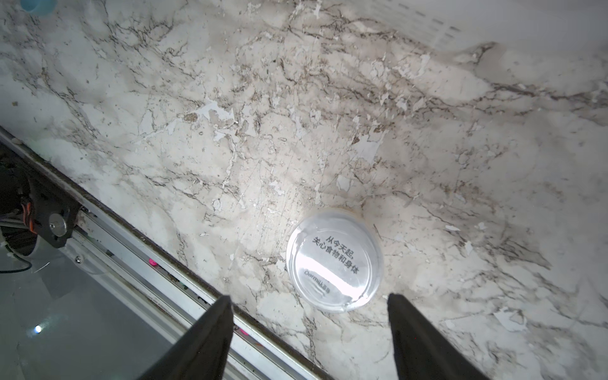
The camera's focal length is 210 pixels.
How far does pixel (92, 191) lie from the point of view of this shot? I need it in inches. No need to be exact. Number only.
11
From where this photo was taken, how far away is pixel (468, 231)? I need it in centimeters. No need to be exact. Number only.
19
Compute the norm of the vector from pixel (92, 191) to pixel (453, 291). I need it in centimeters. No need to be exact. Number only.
43
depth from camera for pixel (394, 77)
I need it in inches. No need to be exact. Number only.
7
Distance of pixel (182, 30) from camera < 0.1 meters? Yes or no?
No.
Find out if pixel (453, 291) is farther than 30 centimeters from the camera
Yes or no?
No.
